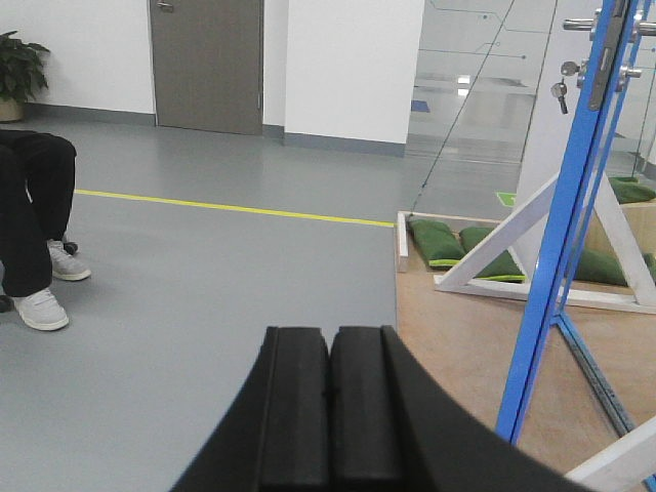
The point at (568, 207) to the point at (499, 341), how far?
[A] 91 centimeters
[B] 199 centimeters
[A] 91 centimeters
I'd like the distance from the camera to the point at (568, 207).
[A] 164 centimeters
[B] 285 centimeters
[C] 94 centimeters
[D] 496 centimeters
[C] 94 centimeters
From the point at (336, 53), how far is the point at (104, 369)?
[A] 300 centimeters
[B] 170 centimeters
[A] 300 centimeters
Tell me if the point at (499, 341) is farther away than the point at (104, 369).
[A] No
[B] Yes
[B] Yes
